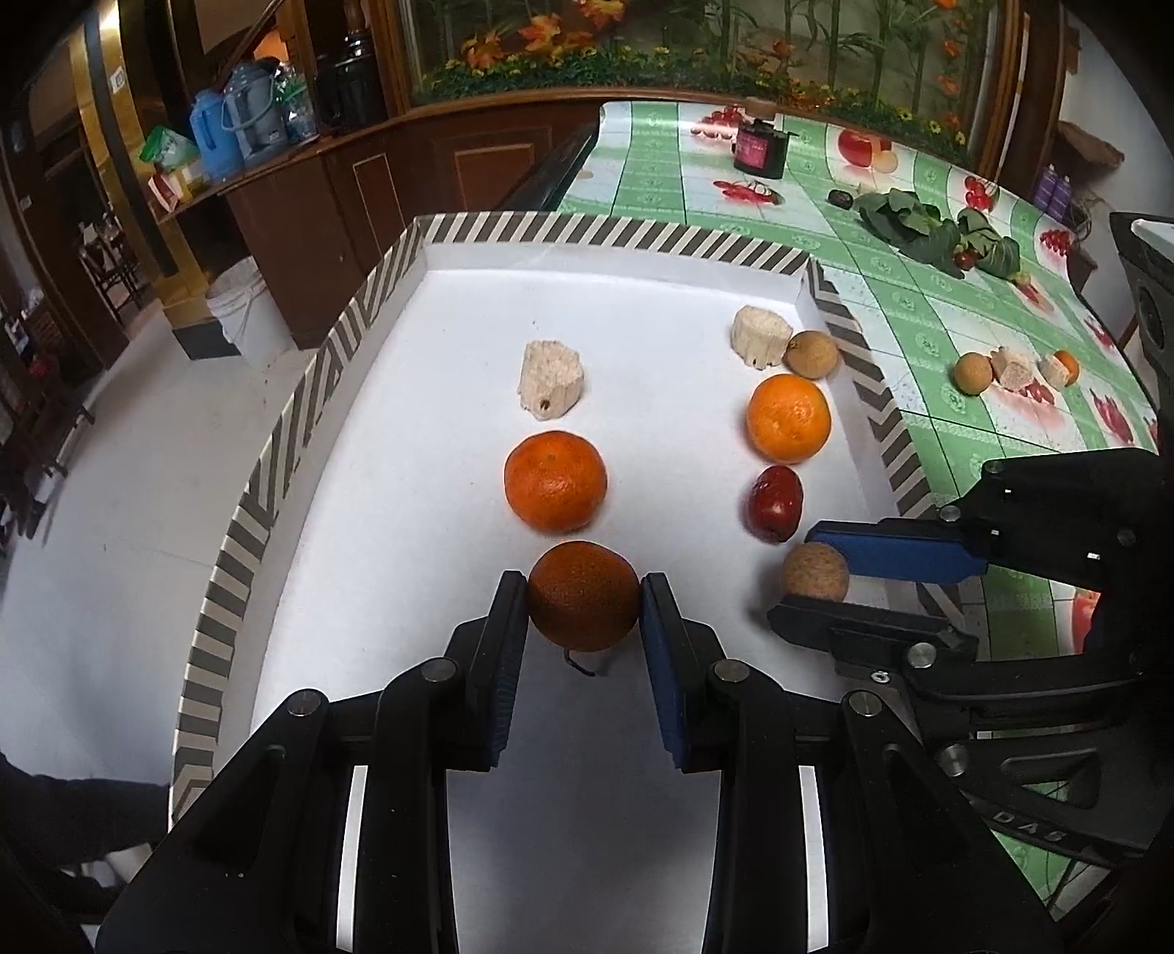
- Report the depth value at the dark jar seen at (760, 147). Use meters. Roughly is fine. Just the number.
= 0.35
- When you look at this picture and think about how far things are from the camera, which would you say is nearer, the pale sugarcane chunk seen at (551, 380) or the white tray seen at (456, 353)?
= pale sugarcane chunk
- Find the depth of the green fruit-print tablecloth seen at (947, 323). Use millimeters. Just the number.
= 238
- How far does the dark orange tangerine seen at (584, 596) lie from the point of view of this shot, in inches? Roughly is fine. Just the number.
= 4
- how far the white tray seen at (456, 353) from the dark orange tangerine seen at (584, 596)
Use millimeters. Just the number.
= 137
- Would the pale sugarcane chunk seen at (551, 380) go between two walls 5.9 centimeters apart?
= Yes.
